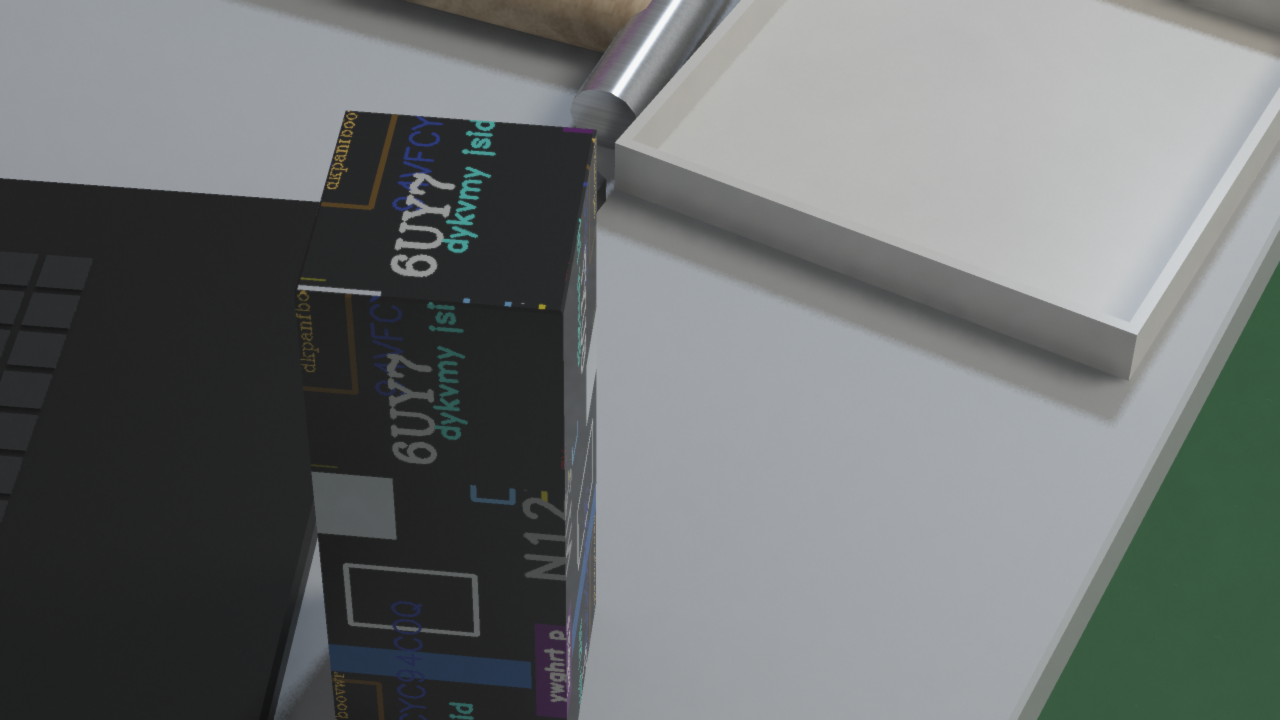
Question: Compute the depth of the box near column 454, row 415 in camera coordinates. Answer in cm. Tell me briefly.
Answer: Looks like 73.8 cm.

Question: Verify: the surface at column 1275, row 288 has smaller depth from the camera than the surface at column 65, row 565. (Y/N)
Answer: N

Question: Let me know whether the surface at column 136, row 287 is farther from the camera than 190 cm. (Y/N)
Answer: N

